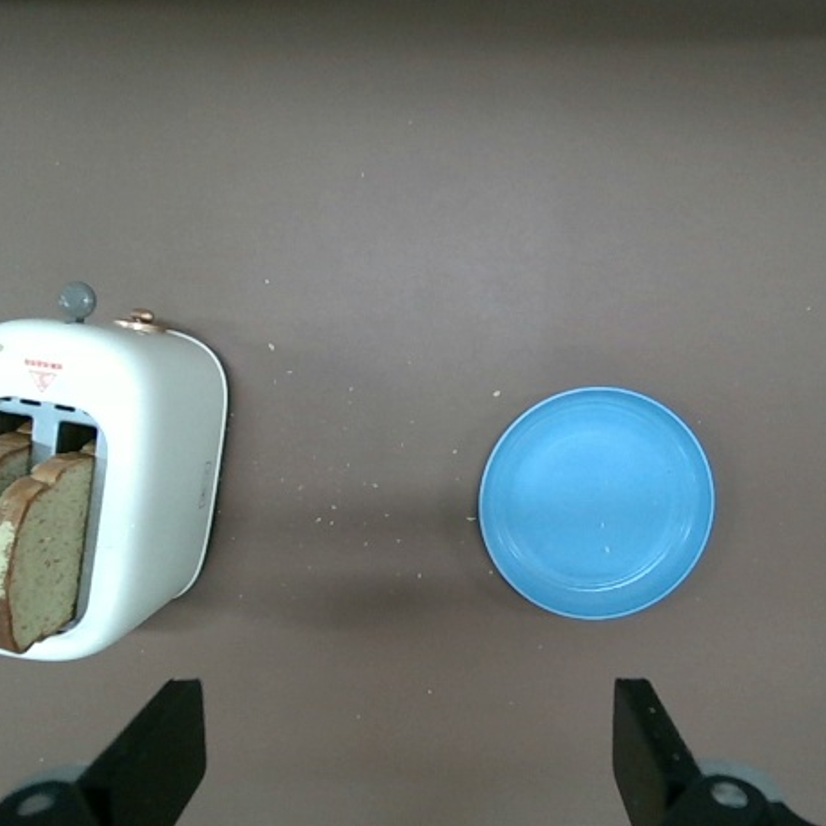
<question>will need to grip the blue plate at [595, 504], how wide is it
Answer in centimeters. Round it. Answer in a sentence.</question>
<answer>Side to side, the width of the blue plate at [595, 504] is about 20 centimeters.</answer>
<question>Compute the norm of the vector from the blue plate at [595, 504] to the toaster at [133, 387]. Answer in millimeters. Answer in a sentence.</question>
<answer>The blue plate at [595, 504] and the toaster at [133, 387] are 375 millimeters apart.</answer>
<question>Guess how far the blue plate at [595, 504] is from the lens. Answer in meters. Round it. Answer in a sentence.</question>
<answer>The depth of the blue plate at [595, 504] is 0.60 meters.</answer>
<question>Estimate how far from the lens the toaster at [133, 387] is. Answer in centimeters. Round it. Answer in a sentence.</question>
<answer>The toaster at [133, 387] appears at a camera distance of 44 centimeters.</answer>
